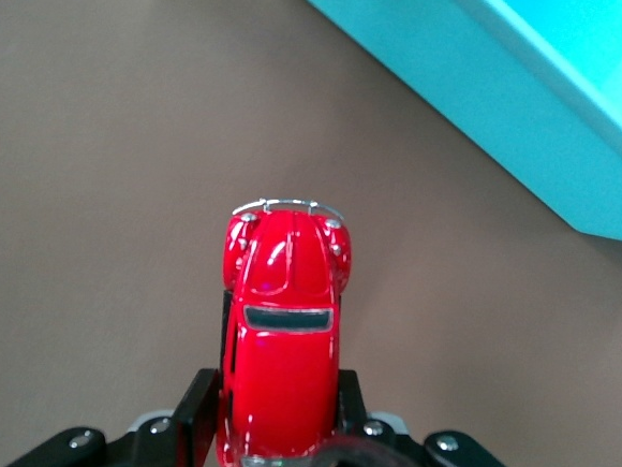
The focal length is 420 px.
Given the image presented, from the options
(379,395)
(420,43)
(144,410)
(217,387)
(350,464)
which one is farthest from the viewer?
(379,395)

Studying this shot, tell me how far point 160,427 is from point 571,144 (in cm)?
18.4

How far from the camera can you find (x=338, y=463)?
0.327 feet

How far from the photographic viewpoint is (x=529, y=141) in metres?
0.193

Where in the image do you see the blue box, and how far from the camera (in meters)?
[518, 100], 0.170 meters

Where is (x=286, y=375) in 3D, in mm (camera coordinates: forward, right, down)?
(131, -8, 45)

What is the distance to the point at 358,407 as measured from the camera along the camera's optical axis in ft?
0.423

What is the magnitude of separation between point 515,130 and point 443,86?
1.58 inches

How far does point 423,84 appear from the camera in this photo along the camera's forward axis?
216mm

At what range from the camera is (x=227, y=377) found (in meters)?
0.136

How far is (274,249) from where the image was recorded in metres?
0.134

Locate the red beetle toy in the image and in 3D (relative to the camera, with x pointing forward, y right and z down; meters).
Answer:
[283,336], at (0.131, -0.009, 0.033)

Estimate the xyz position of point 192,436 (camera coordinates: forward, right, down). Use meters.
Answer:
(0.121, -0.035, 0.060)

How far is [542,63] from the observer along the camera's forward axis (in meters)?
0.140

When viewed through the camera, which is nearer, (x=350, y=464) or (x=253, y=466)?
(x=350, y=464)

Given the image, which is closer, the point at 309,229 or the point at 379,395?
the point at 309,229

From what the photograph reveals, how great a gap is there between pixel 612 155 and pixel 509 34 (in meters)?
0.064

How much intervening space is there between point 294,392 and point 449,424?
0.553 feet

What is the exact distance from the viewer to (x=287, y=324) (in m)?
0.132
